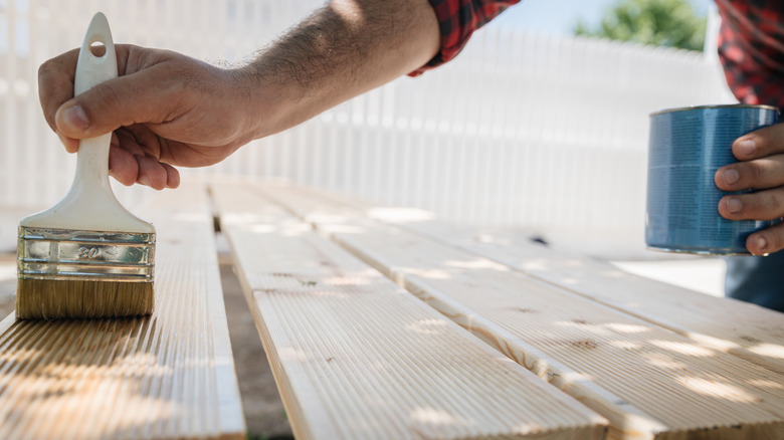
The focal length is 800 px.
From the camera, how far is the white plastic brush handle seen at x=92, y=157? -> 53 cm
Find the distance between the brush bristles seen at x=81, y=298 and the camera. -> 52 cm
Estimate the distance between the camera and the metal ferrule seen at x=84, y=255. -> 52 cm
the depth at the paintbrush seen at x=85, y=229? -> 51 cm
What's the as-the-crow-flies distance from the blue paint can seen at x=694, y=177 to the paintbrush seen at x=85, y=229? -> 42 cm
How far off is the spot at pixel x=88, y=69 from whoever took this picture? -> 53 cm
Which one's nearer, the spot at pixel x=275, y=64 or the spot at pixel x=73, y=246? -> the spot at pixel x=73, y=246
